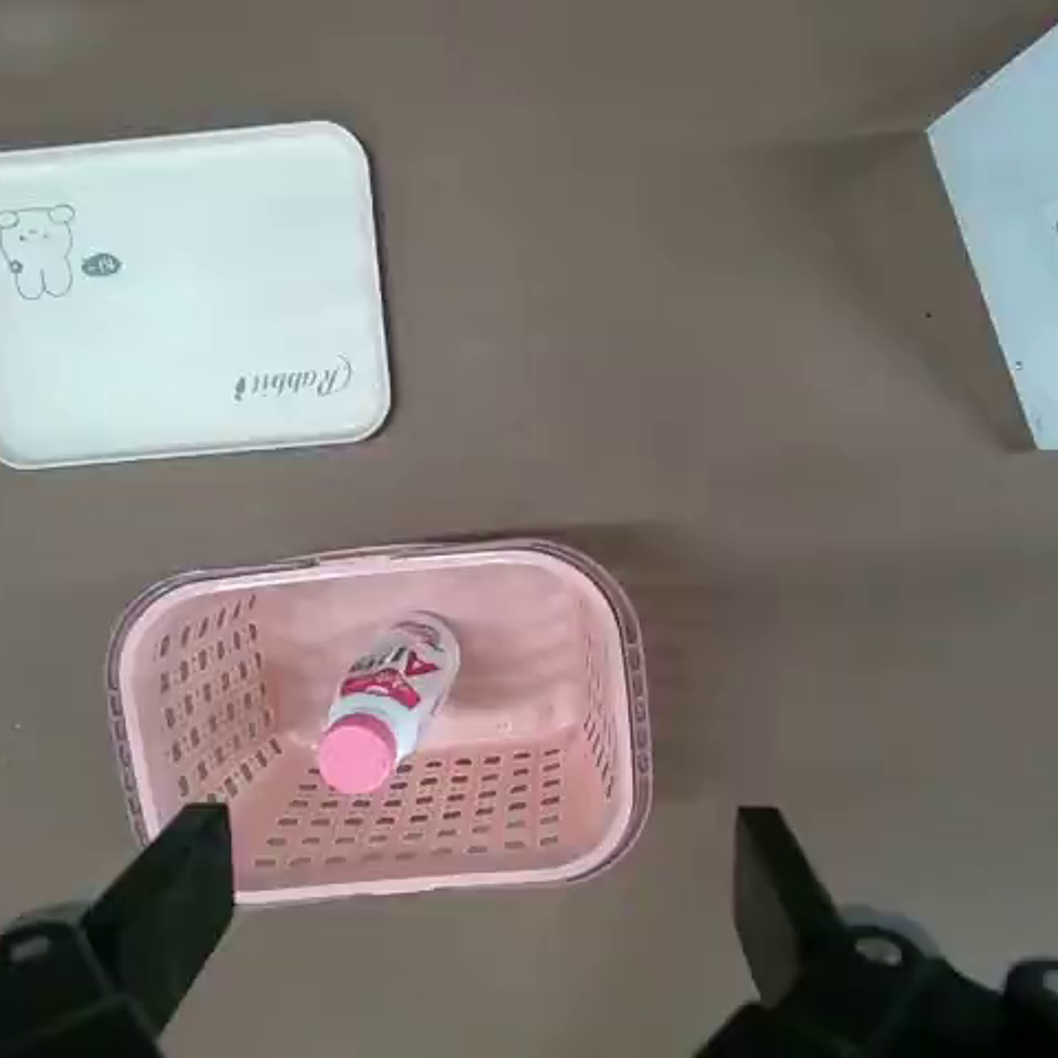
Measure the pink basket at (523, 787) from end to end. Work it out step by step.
True size ≈ 29.8 cm
Edges: (115, 742), (645, 702)
Apparent size = √((645 - 115)² + (742 - 702)²) = 532 px
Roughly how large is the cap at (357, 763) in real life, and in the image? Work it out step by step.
True size ≈ 4.1 cm
Edges: (357, 715), (357, 794)
Apparent size = 794 - 715 = 79 px
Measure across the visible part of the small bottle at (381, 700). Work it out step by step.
True size ≈ 5.3 cm
Edges: (344, 677), (423, 726)
Apparent size = √((423 - 344)² + (726 - 677)²) = 93 px
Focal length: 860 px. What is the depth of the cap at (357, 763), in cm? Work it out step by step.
Distance = focal length · true size / apparent size = 860 · 4.1 / 79 = 44.6 cm
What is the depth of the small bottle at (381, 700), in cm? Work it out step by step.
Distance = focal length · true size / apparent size = 860 · 5.3 / 93 = 49.0 cm
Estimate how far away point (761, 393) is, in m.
0.611
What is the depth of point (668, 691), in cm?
64.2
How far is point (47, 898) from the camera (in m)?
0.680
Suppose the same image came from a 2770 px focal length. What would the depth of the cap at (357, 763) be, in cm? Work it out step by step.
Distance = focal length · true size / apparent size = 2770 · 4.1 / 79 = 143.8 cm
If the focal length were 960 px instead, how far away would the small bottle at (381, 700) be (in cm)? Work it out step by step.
Distance = focal length · true size / apparent size = 960 · 5.3 / 93 = 54.7 cm
